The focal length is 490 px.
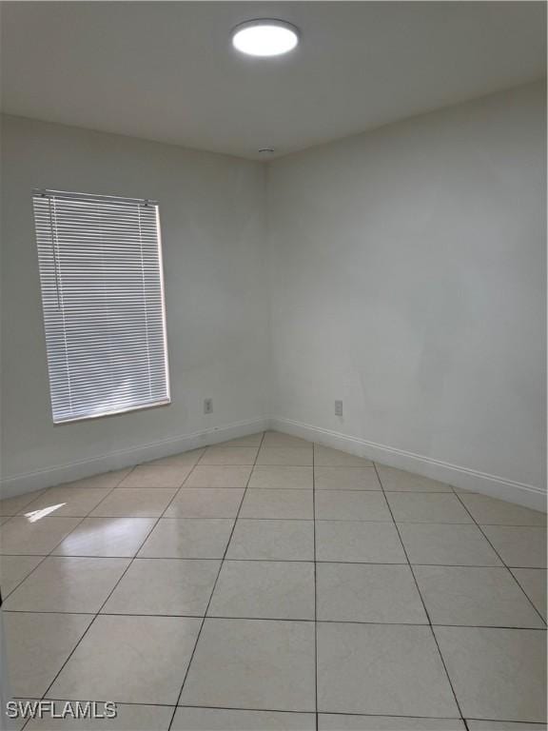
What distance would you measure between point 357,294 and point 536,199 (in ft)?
4.48

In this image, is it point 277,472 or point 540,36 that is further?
point 277,472

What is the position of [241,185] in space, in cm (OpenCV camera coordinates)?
(-28, -153, 416)

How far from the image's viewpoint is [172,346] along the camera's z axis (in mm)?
3904

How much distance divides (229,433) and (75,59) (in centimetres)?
298

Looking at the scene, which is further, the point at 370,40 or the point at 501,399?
the point at 501,399

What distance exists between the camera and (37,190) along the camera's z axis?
3145 millimetres

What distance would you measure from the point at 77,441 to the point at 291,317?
1999 millimetres

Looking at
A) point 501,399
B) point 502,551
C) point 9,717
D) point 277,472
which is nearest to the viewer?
point 9,717

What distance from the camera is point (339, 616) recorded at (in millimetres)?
2035

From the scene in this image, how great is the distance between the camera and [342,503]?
10.1ft

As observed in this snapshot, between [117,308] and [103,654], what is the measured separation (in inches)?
92.7

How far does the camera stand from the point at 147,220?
3.69 meters

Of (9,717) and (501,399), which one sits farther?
(501,399)

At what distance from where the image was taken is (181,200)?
12.5 ft

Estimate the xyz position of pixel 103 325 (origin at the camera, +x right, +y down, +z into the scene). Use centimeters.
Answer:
(-123, -28, 353)

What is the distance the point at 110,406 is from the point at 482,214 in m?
2.84

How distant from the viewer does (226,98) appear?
2707 mm

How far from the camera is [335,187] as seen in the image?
12.3 ft

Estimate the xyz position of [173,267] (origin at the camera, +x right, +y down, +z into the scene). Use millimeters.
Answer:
(-788, -765, 3840)

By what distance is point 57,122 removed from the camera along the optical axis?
3.12 m

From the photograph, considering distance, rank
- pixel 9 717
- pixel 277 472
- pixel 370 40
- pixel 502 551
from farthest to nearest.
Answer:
pixel 277 472, pixel 502 551, pixel 370 40, pixel 9 717

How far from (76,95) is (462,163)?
225 centimetres
